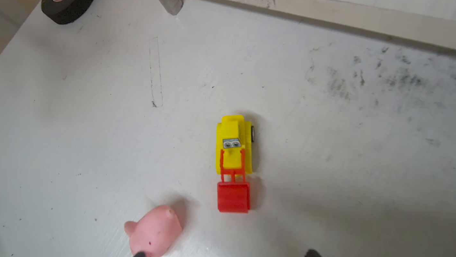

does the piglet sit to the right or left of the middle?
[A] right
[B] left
B

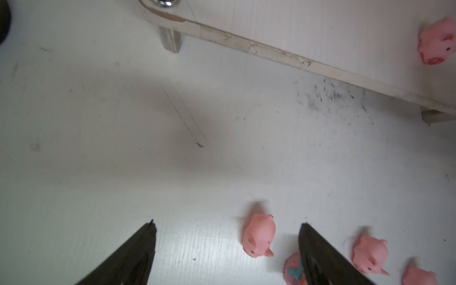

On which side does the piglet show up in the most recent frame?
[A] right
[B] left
A

